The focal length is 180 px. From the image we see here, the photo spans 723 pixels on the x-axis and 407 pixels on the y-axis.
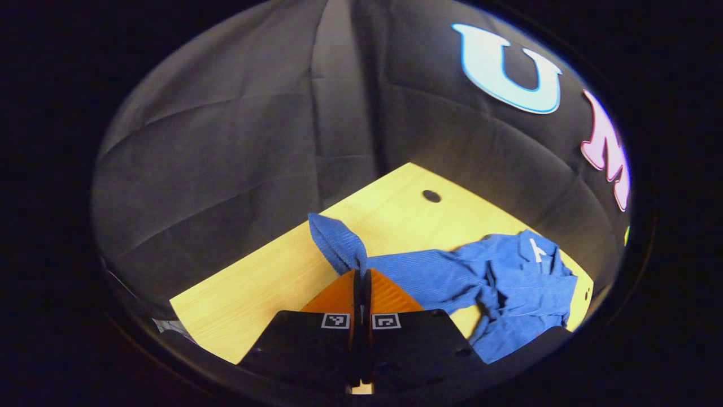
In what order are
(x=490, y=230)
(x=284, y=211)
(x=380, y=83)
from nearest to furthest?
(x=490, y=230)
(x=380, y=83)
(x=284, y=211)

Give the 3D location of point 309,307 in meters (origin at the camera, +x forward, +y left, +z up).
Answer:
(0.083, 0.028, -0.063)

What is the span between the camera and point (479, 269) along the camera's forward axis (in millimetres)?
236

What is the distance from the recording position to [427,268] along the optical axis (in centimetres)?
24.9

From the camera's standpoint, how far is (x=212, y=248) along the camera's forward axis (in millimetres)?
530

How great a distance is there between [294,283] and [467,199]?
1.560 feet

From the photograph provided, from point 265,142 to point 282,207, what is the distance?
11.72 inches

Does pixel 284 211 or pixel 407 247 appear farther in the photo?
pixel 284 211

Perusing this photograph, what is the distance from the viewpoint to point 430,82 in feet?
1.12

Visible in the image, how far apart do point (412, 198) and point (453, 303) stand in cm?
27.8

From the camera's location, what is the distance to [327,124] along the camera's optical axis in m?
0.55

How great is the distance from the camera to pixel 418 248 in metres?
0.29

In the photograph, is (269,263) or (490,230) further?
(490,230)

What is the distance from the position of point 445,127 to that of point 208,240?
926 millimetres

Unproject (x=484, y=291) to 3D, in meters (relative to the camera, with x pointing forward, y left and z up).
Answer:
(0.202, -0.195, -0.149)

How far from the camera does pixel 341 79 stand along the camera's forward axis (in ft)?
1.46

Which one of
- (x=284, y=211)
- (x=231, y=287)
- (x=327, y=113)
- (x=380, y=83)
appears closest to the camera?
(x=231, y=287)

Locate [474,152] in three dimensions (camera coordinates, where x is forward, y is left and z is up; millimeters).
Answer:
(401, -314, 173)

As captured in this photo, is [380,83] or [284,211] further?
[284,211]

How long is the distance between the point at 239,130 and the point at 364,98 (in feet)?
1.38

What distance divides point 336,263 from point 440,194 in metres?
0.37

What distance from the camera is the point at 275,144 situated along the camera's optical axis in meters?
0.52

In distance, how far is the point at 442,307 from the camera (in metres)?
0.19
